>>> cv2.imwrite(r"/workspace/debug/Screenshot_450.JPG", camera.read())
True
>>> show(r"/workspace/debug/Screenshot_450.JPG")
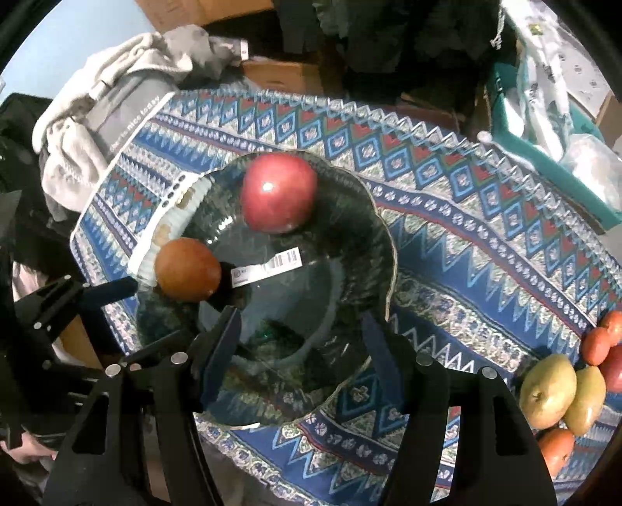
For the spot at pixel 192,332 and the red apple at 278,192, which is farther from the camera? spot at pixel 192,332
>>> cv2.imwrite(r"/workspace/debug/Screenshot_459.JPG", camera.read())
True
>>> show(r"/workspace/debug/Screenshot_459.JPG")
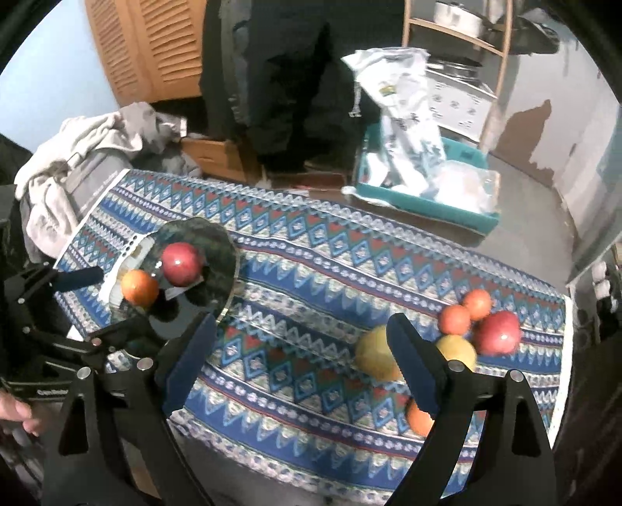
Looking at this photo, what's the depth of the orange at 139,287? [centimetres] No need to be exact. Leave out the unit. 30
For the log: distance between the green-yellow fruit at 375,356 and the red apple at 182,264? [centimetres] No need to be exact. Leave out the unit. 27
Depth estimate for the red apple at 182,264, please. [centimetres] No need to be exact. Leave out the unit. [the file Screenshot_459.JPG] 31
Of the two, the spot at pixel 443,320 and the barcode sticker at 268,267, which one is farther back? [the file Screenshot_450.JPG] barcode sticker at 268,267
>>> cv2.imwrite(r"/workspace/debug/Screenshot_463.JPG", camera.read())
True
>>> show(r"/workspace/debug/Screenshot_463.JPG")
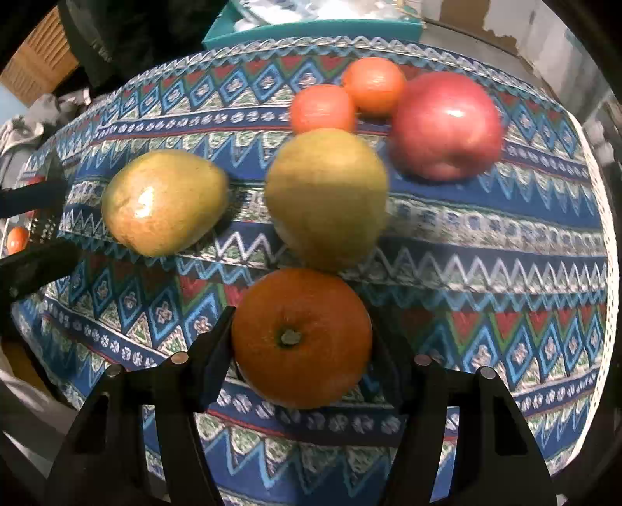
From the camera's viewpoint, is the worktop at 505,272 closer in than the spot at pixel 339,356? no
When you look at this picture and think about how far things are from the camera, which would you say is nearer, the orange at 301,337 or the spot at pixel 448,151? orange at 301,337
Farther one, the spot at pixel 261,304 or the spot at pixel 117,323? spot at pixel 117,323
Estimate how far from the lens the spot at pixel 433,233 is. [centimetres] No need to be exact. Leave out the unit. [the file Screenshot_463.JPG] 14
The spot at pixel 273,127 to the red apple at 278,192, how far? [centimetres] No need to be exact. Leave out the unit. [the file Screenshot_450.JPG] 16
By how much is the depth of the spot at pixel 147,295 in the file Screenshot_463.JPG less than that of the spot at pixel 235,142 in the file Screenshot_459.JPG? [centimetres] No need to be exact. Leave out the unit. 63
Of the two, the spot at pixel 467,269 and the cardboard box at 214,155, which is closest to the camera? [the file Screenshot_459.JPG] spot at pixel 467,269
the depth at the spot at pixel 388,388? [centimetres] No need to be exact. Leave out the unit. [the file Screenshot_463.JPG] 7
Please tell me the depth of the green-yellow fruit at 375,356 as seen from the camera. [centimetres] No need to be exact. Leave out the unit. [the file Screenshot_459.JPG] 23
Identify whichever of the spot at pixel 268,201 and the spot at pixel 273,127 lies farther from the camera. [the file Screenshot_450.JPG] spot at pixel 273,127
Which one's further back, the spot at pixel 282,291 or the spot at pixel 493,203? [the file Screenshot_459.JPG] spot at pixel 493,203
